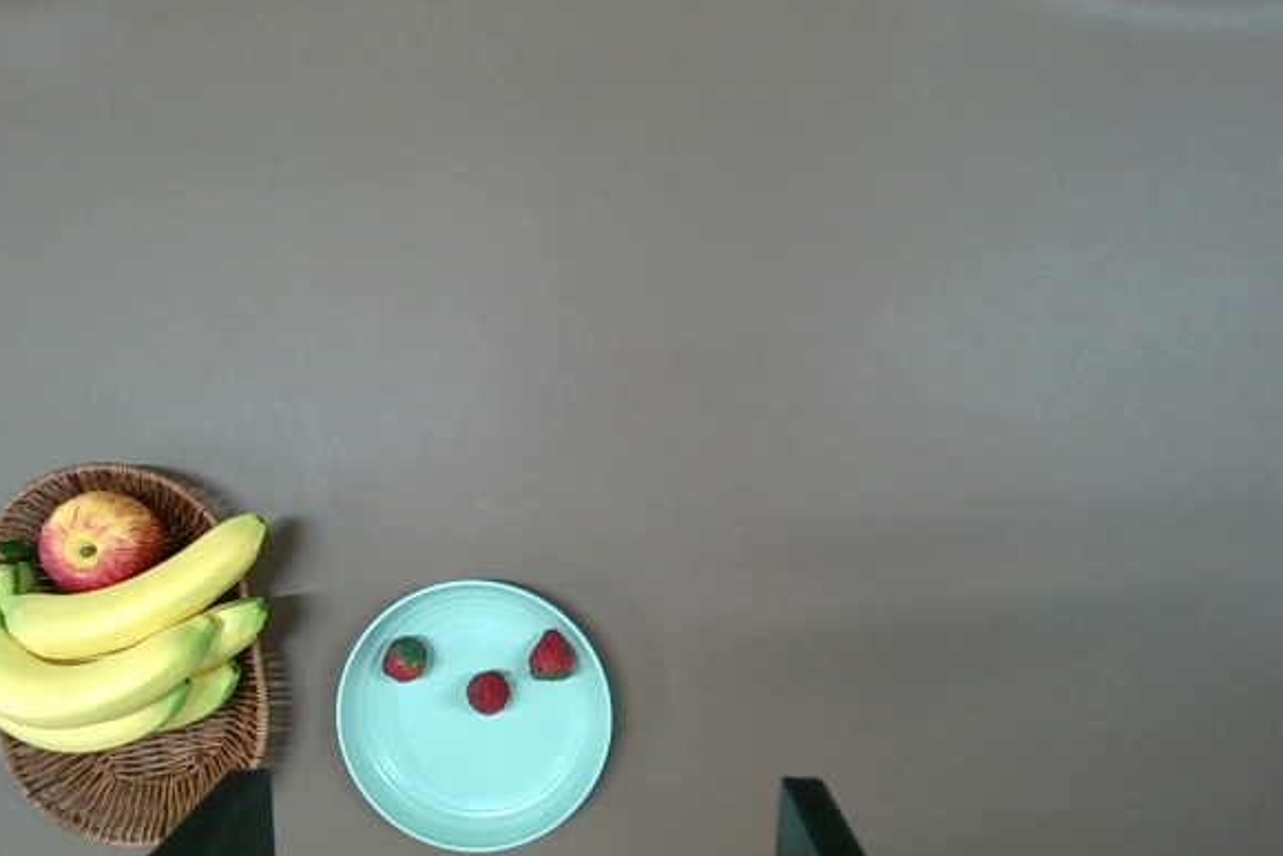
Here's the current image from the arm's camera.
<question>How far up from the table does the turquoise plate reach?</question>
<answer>1.6 cm</answer>
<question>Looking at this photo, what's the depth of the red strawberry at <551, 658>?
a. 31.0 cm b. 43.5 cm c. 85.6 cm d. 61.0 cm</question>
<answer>d</answer>
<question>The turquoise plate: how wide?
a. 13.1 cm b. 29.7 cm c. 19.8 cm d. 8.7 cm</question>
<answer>c</answer>
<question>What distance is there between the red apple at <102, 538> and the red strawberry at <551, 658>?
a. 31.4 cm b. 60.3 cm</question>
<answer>a</answer>
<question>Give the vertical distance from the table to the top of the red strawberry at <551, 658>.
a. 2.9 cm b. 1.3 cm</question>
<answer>a</answer>
